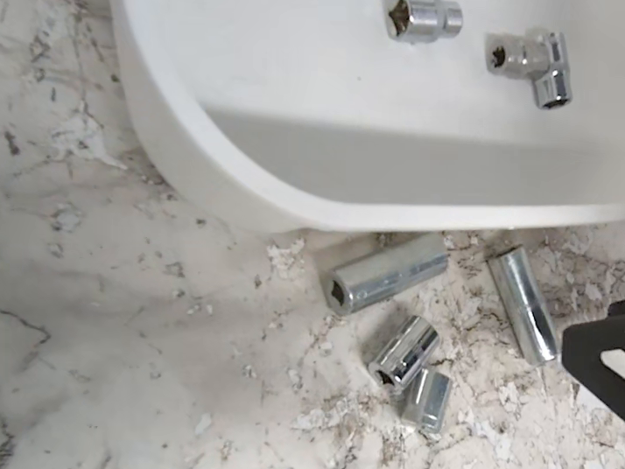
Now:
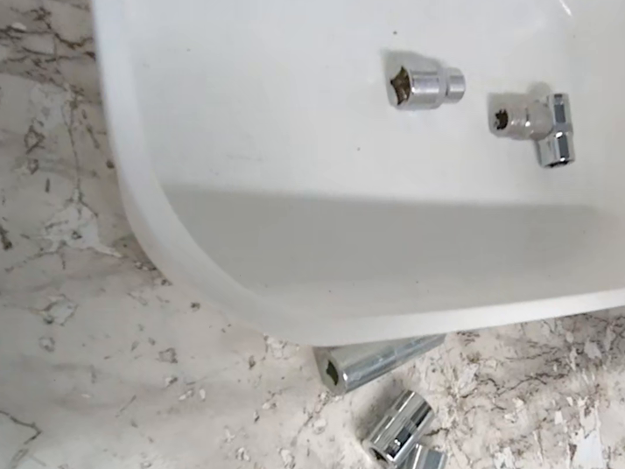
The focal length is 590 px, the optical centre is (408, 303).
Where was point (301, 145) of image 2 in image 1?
[302, 71]
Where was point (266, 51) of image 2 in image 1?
out of view
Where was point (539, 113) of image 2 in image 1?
[536, 51]
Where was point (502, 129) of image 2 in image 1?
[500, 66]
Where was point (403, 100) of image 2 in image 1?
[401, 31]
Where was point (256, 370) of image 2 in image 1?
[262, 290]
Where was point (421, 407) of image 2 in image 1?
[426, 331]
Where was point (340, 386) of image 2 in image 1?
[345, 307]
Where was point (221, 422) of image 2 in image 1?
[229, 338]
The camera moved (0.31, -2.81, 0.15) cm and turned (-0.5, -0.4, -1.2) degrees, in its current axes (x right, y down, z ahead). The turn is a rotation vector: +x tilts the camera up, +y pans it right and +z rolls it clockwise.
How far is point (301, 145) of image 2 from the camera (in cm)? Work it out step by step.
Same point in image 1: (302, 71)
Lens distortion: small, but non-square pixels can throw off triangulation
Estimated depth ≈ 21.0 cm
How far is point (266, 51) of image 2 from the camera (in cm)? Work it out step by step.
Same point in image 1: out of view, so can't triangulate
Estimated depth ≈ 20.4 cm
